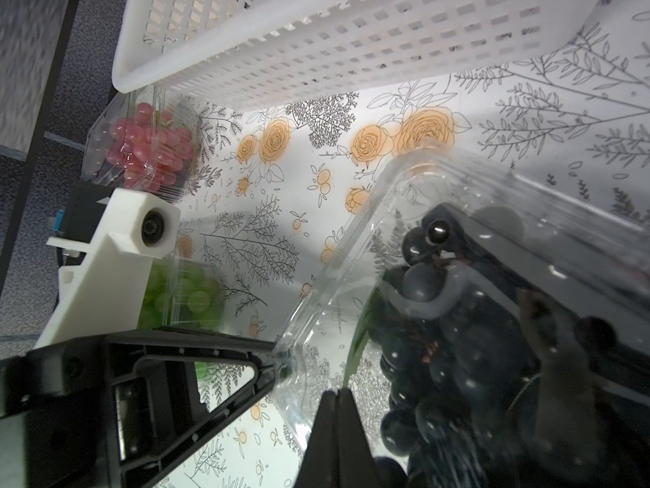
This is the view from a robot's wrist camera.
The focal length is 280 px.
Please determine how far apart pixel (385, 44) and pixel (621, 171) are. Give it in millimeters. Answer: About 123 mm.
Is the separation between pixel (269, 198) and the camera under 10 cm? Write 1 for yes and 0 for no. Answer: 0
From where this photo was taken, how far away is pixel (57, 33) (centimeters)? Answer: 51.7 cm.
